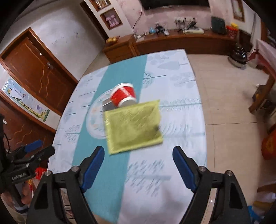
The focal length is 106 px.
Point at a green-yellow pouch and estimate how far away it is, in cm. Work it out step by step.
Pixel: (133, 126)
Opposite edges: (129, 105), (138, 149)
Size in pixels = √((138 − 129)² + (149 − 105)²) = 45 px
Actual size ≈ 10.7 cm
Distance from the camera = focal length × actual size ÷ size in pixels = 106 × 10.7 ÷ 45 = 25.2 cm
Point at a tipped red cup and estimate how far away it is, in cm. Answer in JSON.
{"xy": [124, 95], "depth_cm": 28.1}
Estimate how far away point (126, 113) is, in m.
0.25
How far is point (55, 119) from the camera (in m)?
1.54
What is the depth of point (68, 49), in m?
1.63
